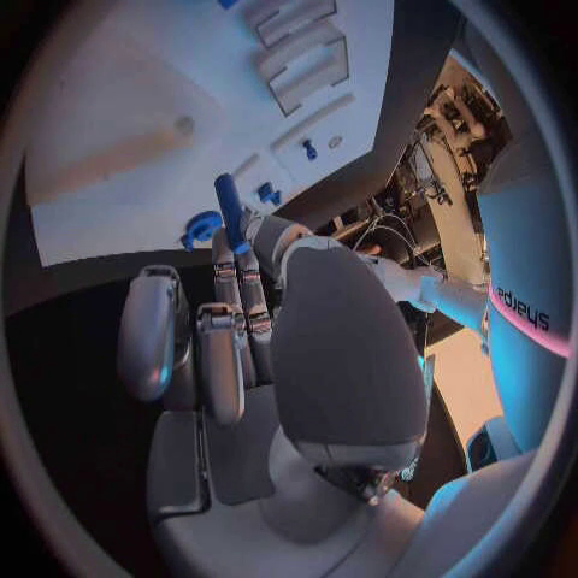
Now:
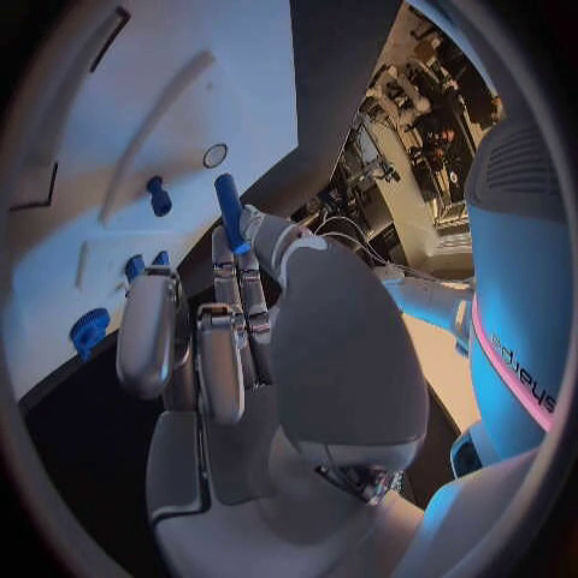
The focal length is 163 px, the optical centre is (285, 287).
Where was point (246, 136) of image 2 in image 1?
[348, 136]
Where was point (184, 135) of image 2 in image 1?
[328, 125]
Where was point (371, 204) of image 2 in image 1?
[421, 220]
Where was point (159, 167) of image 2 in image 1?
[312, 136]
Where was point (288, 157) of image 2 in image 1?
[360, 158]
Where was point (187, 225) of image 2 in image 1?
[297, 180]
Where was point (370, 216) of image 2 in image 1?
[418, 232]
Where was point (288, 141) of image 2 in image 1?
[366, 143]
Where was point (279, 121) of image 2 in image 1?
[366, 132]
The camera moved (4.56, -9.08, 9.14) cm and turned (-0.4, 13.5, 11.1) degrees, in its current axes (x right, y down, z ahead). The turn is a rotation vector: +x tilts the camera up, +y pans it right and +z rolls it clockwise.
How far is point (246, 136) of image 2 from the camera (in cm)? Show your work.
Match in image 1: (348, 136)
Lens distortion: too large to triangulate
Depth ≈ 11.7 cm
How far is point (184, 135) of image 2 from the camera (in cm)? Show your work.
Match in image 1: (328, 125)
Lens distortion: too large to triangulate
Depth ≈ 7.2 cm
